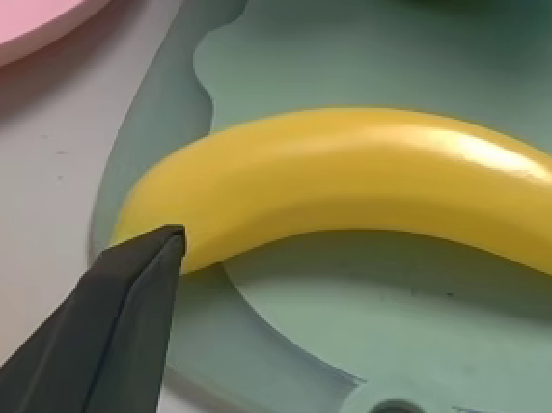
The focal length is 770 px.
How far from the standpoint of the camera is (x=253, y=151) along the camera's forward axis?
0.708 feet

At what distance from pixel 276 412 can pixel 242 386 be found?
0.012 m

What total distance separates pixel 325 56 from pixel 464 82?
0.051 meters

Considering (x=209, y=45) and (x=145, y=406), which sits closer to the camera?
(x=145, y=406)

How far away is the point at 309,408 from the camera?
0.211 m

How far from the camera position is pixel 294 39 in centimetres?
28.3

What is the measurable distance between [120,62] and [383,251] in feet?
0.396

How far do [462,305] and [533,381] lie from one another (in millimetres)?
30

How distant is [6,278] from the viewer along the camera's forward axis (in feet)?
0.784

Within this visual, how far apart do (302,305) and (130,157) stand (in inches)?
3.14

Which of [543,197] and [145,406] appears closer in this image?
[145,406]

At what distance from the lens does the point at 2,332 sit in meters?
0.229

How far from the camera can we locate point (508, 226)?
0.698 ft

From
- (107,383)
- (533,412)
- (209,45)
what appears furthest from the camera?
(209,45)

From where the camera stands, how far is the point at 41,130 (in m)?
0.268

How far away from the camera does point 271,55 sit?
0.914 feet

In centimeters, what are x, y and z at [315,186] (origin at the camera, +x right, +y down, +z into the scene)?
(1.1, -0.6, 21.5)

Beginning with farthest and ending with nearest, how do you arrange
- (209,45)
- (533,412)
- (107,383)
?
1. (209,45)
2. (533,412)
3. (107,383)

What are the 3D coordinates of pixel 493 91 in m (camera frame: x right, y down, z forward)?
(0.078, -0.041, 0.269)

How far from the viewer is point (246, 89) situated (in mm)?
270

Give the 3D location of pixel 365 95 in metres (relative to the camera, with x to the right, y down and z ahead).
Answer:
(0.032, -0.039, 0.268)

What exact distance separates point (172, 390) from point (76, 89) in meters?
0.118

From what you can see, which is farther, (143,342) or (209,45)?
(209,45)
